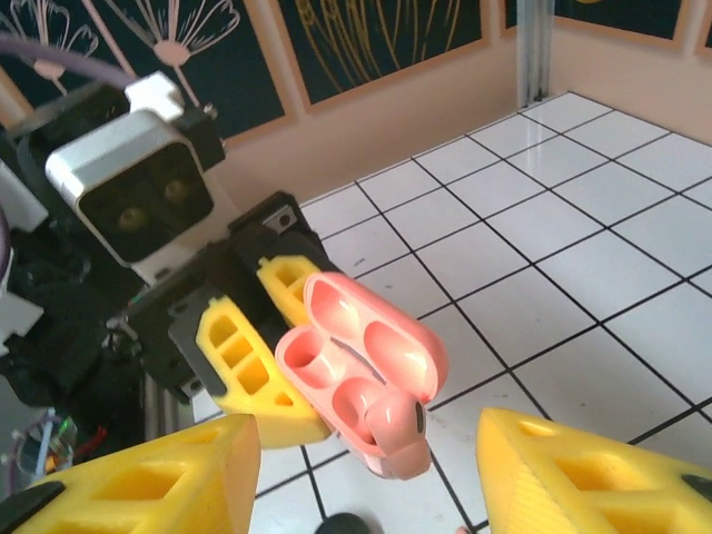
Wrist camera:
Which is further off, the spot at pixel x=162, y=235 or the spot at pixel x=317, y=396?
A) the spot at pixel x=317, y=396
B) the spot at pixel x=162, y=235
B)
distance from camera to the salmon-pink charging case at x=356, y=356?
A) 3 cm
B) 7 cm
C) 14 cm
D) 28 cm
C)
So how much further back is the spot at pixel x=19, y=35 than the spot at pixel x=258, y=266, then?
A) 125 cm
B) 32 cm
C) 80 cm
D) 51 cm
B)
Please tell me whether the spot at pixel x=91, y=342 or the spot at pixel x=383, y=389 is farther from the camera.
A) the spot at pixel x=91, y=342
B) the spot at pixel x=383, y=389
A)
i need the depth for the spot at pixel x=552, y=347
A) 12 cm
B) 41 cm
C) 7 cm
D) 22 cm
B)
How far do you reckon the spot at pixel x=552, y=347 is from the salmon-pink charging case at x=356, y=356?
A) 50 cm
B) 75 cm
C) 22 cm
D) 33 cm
D)
